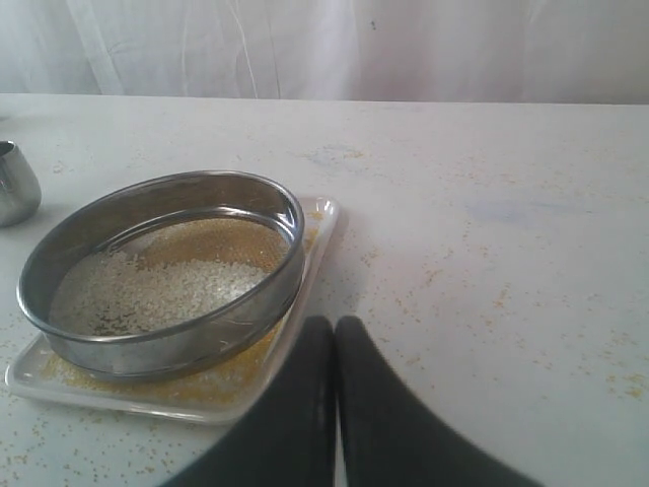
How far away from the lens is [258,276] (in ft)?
1.284

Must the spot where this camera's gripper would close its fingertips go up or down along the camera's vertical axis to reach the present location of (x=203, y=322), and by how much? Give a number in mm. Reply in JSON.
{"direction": "down", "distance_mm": 25}

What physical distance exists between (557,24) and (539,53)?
1.55 inches

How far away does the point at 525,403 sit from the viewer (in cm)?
28.8

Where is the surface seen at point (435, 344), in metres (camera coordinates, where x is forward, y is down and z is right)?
(0.331, 0.080, 0.074)

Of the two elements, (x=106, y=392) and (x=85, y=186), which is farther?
(x=85, y=186)

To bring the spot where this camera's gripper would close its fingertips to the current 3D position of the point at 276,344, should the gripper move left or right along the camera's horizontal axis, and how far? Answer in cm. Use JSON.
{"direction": "left", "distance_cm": 3.3}

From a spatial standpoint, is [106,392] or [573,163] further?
[573,163]

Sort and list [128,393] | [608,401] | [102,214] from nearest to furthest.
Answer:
[608,401] → [128,393] → [102,214]

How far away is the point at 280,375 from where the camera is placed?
0.295 ft

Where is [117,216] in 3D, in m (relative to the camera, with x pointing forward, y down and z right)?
(0.438, -0.006, -0.180)

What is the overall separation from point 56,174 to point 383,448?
67.2 centimetres

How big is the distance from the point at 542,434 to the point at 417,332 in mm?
97

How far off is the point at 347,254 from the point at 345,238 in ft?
0.077

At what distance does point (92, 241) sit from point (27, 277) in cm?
7.5

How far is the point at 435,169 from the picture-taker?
0.533 metres

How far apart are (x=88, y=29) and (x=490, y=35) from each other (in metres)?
0.697

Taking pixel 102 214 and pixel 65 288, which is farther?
pixel 102 214

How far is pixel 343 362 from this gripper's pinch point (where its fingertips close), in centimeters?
2.9

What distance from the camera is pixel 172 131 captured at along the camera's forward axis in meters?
0.719

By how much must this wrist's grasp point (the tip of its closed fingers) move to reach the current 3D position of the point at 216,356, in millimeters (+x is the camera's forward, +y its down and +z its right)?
(197, 51, -69)

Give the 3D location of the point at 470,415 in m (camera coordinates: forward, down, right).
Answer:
(0.285, 0.109, 0.083)

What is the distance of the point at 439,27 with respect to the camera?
2.310 feet

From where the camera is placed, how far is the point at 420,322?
349 mm

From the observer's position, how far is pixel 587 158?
0.518 m

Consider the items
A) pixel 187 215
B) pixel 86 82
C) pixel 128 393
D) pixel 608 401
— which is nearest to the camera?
pixel 608 401

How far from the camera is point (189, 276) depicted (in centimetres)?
40.0
